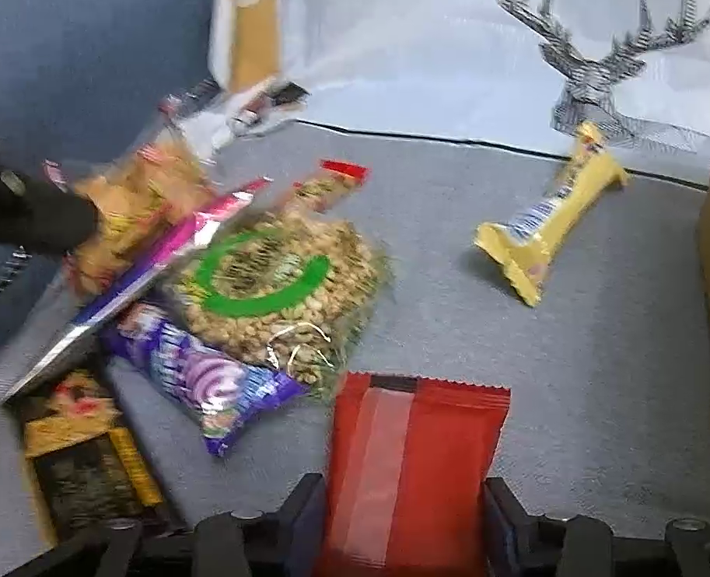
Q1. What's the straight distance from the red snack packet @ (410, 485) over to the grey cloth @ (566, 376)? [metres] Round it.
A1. 0.10 meters.

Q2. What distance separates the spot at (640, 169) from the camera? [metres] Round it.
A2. 0.31 meters.

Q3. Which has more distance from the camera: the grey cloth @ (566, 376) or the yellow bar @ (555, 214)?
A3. The yellow bar.

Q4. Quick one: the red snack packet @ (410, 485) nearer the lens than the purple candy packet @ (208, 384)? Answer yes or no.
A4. Yes.

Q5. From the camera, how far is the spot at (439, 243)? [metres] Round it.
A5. 0.27 meters.

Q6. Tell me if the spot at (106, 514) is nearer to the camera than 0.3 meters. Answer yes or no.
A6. Yes.

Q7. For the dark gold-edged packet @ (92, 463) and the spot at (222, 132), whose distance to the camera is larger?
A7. The spot at (222, 132).

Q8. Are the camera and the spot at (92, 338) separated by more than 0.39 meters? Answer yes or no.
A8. No.

